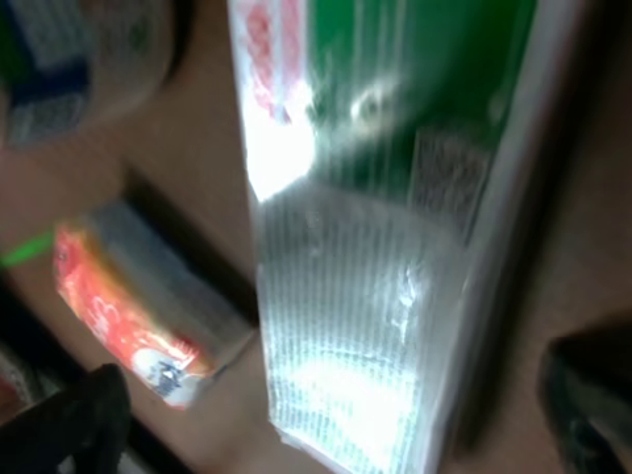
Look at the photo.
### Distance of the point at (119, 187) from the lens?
16.0 centimeters

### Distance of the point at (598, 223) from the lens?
7.3 centimeters

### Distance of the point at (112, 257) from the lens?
14.1 centimeters

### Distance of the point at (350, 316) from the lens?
9.4 centimeters

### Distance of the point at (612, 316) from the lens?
7.9 centimeters

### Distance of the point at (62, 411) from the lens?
7.5 centimeters

